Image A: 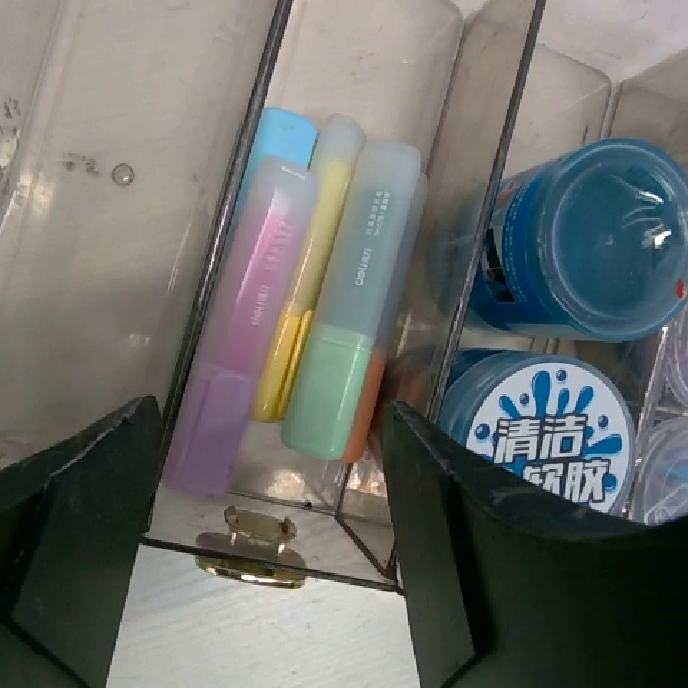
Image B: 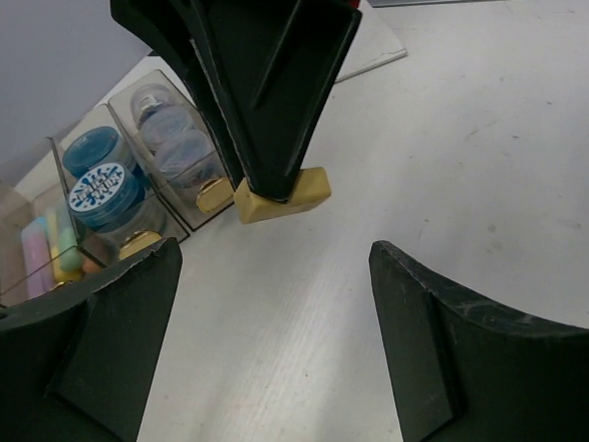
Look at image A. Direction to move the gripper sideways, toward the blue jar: right.
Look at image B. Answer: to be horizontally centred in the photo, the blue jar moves right.
